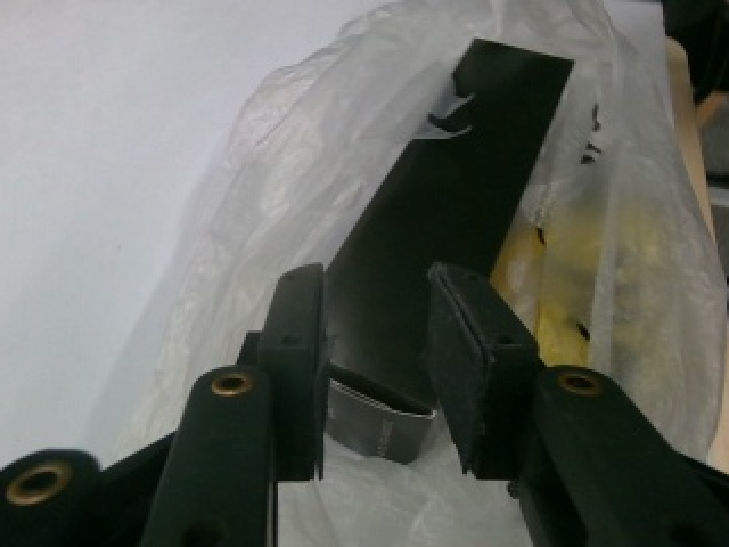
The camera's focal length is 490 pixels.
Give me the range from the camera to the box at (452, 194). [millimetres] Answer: 180 millimetres
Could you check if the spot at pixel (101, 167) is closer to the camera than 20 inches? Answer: yep
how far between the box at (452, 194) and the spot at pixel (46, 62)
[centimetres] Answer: 29.7 centimetres
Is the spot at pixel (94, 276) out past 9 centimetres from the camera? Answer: yep
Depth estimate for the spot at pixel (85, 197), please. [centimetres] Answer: 24.3 centimetres
